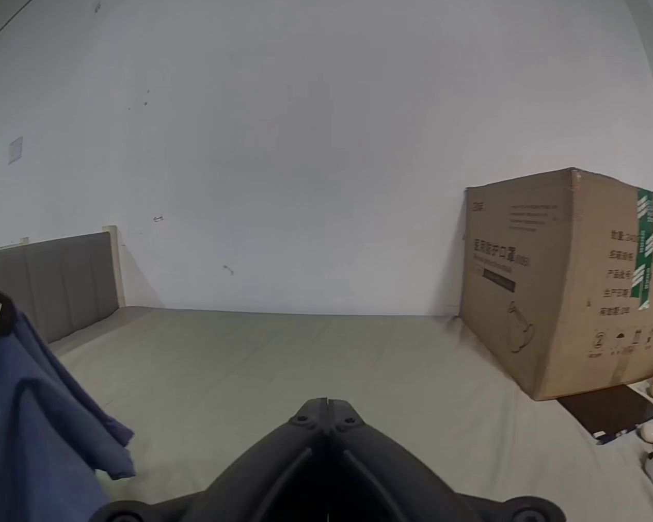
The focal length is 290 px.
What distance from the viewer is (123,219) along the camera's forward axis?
3.772 ft

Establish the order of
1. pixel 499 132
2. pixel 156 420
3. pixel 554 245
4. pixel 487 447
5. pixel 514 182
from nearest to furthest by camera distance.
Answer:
pixel 487 447 → pixel 156 420 → pixel 554 245 → pixel 514 182 → pixel 499 132

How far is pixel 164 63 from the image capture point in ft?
3.358

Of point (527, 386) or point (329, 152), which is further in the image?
point (329, 152)

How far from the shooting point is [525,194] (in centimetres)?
60.8

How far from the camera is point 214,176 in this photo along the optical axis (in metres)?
1.090

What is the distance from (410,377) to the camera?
63.7cm

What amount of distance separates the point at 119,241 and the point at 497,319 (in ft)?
5.094

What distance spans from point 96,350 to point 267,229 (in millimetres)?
746

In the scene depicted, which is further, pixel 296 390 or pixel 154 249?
pixel 154 249

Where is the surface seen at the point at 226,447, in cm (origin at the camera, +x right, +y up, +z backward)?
(-16.6, -30.7, -40.4)

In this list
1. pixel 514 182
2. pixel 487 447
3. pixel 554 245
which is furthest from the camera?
pixel 514 182

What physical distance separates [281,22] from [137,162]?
2.850 ft

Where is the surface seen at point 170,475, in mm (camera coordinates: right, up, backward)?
(-236, -320, -321)

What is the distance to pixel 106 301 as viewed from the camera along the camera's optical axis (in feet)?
3.480

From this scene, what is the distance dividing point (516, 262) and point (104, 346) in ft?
4.034

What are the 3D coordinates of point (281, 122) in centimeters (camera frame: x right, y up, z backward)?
(-17.1, 53.0, -103.8)

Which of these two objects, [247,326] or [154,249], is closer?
[247,326]

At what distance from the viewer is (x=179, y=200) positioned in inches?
43.98

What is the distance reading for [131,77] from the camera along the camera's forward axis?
1042 mm

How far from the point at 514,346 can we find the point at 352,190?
29.28 inches

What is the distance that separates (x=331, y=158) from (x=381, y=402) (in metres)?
0.838

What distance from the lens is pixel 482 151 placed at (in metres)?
0.986
